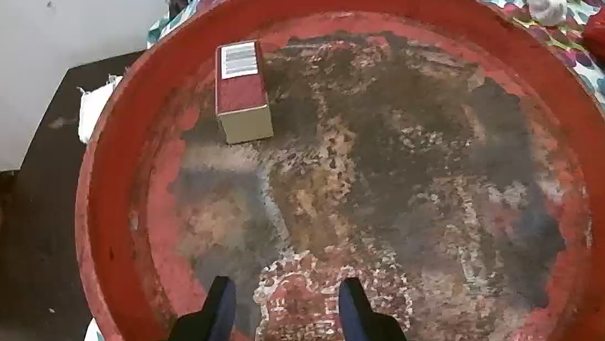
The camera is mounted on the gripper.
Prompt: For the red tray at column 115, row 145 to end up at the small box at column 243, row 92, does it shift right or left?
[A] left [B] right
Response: [B]

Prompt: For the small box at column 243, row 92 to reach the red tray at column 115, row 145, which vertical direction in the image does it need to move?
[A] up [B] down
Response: [B]

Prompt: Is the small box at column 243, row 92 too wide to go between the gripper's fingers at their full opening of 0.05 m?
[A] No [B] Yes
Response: [A]

